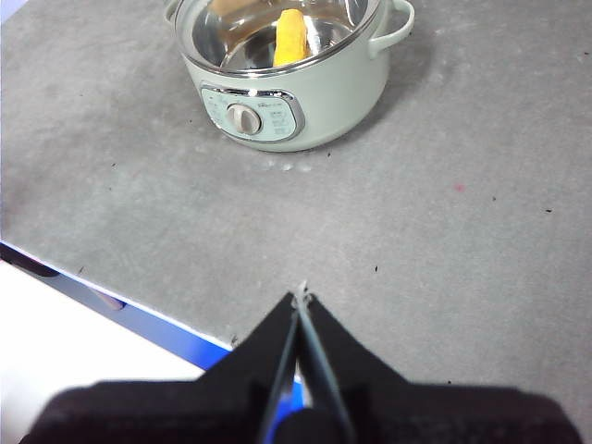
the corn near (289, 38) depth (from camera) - 20 inches
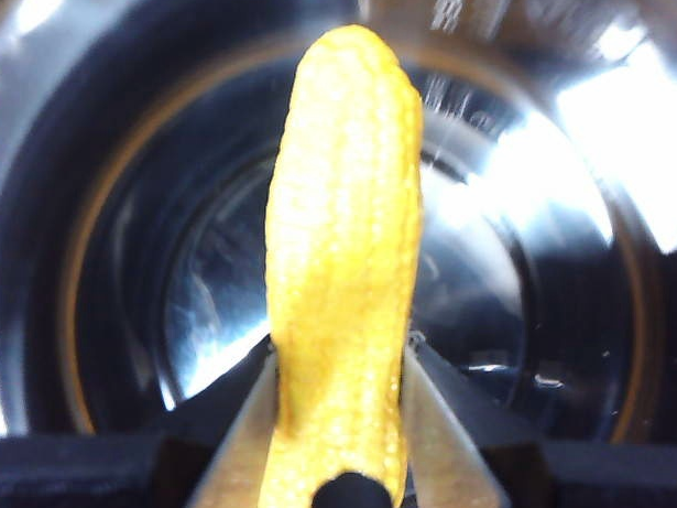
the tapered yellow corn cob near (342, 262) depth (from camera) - 4 inches
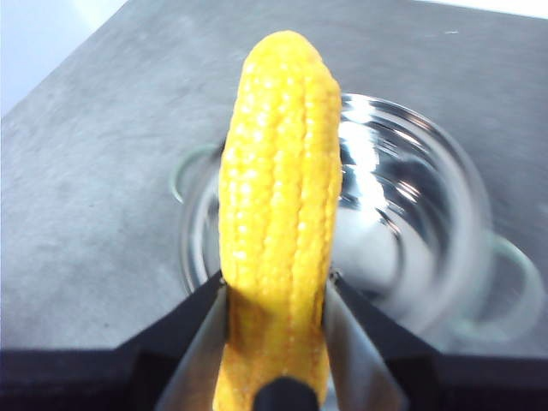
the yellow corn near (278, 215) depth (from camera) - 4 inches
